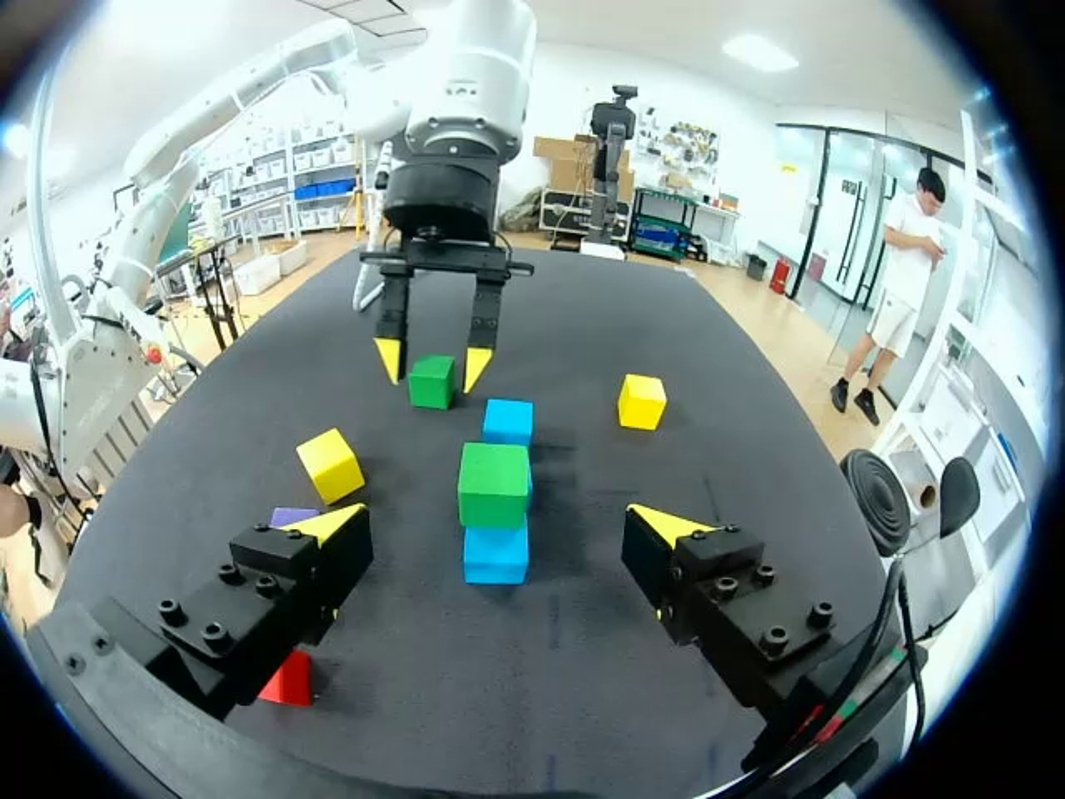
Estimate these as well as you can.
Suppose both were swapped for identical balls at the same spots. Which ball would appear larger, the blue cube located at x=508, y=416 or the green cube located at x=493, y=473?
The green cube.
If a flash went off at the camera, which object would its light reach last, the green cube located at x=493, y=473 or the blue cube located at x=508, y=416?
The blue cube.
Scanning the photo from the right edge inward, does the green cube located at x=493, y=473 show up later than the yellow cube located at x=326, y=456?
No.
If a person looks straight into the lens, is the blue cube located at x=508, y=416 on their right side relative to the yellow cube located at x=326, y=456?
No.
